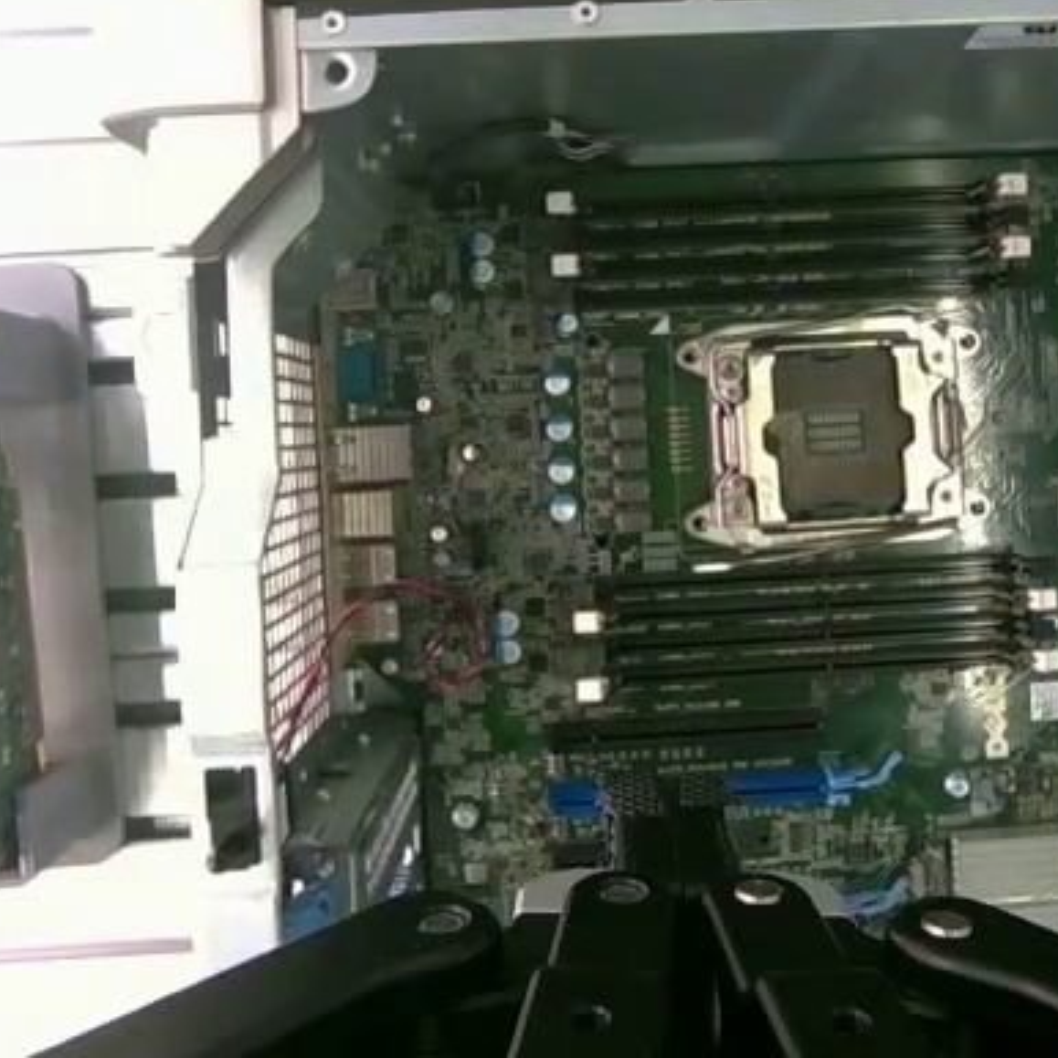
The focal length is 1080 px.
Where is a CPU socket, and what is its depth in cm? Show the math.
Position in the image: (837, 415)
Edges: (710, 440), (961, 421)
Size in pixels = √((961 - 710)² + (440 - 421)²) = 252 px
Real size ≈ 8.5 cm
Depth = focal length × real size / size in pixels = 1080 × 8.5 / 252 = 36.4 cm
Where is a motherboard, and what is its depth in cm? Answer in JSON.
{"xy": [733, 467], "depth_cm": 35.6}
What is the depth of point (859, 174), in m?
0.36
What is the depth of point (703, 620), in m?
0.36
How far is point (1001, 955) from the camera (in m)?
0.10
